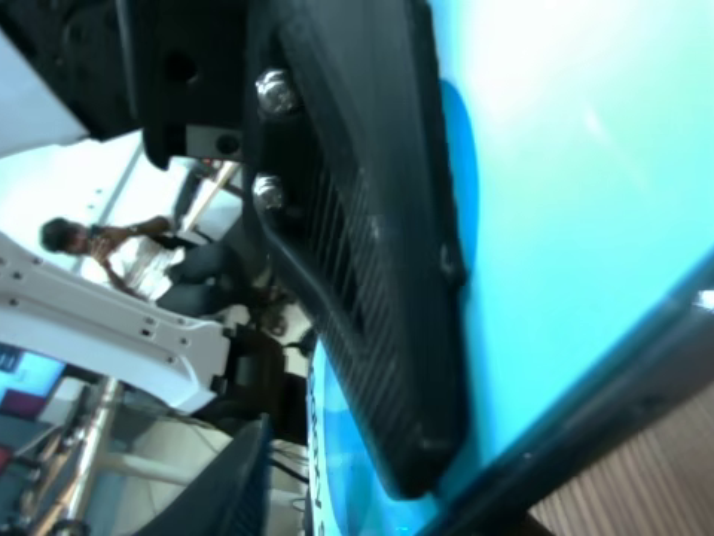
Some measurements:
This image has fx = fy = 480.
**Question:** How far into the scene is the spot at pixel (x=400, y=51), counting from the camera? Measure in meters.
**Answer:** 0.053 m

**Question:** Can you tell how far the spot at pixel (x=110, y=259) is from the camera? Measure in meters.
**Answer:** 2.544 m

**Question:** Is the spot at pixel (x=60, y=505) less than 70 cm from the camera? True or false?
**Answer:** false

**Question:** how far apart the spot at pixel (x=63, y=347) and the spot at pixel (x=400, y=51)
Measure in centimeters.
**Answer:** 37.4 cm

